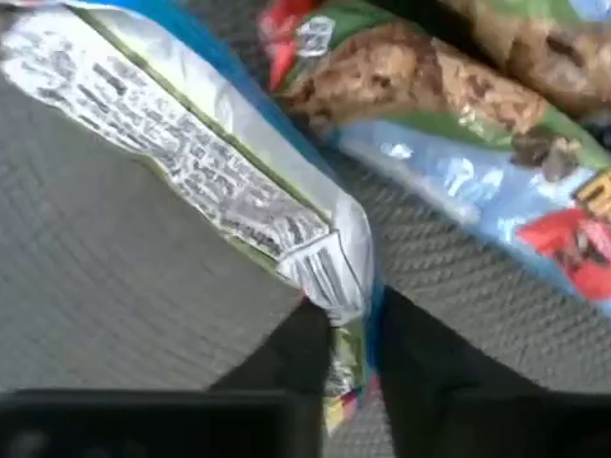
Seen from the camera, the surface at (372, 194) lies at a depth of 12.5 centimeters.
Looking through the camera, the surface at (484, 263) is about 13.7 centimeters away.
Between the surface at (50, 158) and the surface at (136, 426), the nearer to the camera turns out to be the surface at (136, 426).
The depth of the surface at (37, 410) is 3.6 centimeters.
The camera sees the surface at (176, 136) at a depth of 9.4 centimeters.
